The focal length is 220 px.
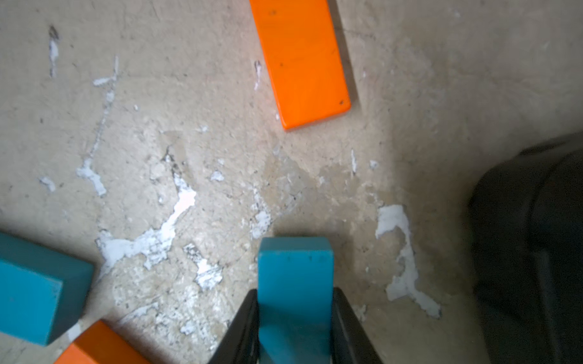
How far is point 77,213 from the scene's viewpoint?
0.101 m

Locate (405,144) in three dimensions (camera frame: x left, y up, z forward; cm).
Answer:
(-5.4, 1.7, 10.2)

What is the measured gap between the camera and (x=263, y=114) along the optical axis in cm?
9.9

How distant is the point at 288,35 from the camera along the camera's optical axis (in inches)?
3.25

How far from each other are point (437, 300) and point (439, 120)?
0.277ft

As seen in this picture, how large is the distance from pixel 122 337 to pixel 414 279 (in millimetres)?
147

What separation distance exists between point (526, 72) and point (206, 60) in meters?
0.150

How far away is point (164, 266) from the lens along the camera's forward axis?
105 millimetres

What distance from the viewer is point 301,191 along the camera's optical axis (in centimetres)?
10.3

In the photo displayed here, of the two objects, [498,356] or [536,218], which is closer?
[536,218]

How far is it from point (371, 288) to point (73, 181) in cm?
14.9

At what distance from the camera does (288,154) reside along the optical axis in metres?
0.101

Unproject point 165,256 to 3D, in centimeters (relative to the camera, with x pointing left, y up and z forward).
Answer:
(6.0, -3.3, 10.4)

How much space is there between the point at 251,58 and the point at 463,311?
15.7 centimetres

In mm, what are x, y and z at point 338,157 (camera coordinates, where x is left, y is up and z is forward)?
(-22, 11, 102)

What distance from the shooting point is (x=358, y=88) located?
0.099m

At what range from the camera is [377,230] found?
10.6 centimetres

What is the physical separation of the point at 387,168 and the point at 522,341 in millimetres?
76

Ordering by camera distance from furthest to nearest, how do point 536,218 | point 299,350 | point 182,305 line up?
point 182,305
point 299,350
point 536,218

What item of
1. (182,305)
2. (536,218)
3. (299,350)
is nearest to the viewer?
(536,218)

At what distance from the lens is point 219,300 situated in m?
0.107

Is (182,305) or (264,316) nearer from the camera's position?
(264,316)

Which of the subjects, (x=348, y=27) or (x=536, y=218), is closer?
(x=536, y=218)
